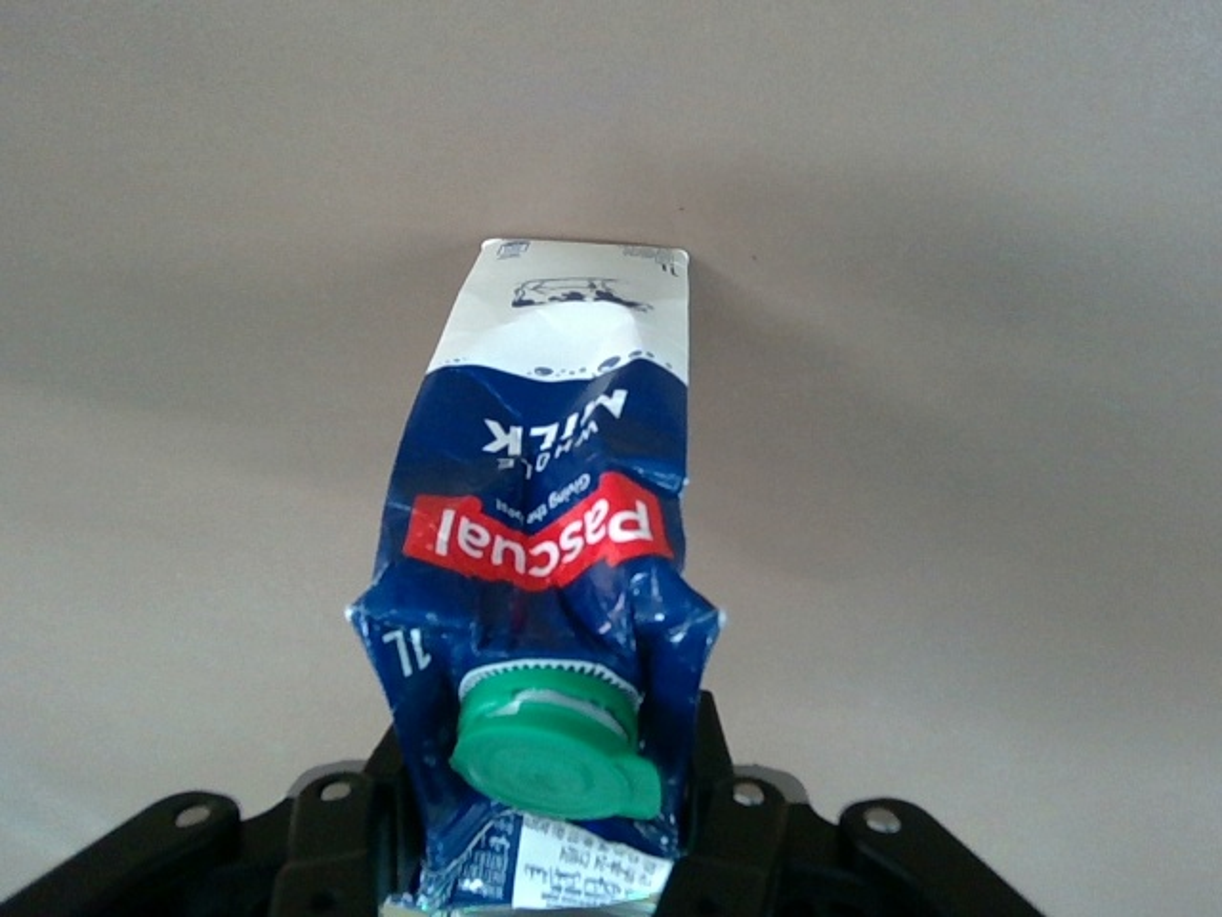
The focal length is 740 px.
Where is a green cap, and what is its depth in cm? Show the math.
Pixel: (550, 738)
Opposite edges: (456, 724), (649, 761)
Size in pixels = √((649 − 456)² + (761 − 724)²) = 197 px
Real size ≈ 3.1 cm
Depth = focal length × real size ÷ size in pixels = 740 × 3.1 ÷ 197 = 11.6 cm
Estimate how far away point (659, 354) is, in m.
0.184
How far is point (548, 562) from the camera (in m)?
0.132
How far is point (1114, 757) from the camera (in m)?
0.406
